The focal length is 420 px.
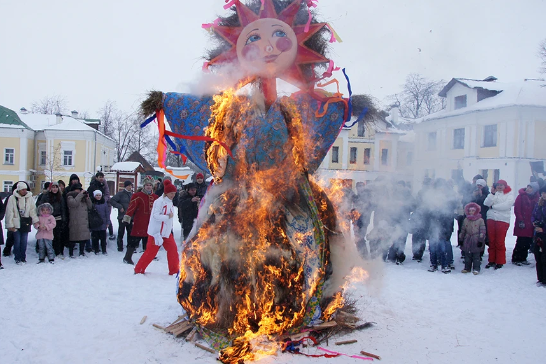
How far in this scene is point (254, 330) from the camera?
3898mm

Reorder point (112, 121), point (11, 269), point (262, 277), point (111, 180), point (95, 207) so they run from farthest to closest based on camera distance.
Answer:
1. point (112, 121)
2. point (111, 180)
3. point (95, 207)
4. point (11, 269)
5. point (262, 277)

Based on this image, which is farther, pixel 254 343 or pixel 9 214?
pixel 9 214

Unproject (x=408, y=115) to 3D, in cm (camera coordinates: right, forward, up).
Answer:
(169, 533, 83)

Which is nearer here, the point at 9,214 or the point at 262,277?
the point at 262,277

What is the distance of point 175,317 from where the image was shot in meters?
4.90

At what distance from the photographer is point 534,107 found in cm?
673

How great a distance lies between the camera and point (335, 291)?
434 centimetres

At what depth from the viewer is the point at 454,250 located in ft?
29.8

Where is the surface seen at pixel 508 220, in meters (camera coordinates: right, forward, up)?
(4.31, 7.84, -0.71)

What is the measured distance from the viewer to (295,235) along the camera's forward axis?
3.96 meters

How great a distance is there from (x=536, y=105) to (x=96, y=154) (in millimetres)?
28937

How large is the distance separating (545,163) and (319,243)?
350 inches

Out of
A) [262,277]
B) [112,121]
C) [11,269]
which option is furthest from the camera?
[112,121]

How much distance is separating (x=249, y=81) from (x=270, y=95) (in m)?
0.26

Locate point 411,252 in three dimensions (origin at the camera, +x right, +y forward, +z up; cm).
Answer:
(299, 920, -152)

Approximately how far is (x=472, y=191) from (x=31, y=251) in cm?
886

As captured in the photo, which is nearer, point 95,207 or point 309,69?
point 309,69

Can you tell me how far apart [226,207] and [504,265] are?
21.0ft

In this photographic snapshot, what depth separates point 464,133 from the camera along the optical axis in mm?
5371

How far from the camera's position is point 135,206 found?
26.2ft

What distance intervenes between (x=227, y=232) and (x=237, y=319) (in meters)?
0.82

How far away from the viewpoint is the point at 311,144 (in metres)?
4.20
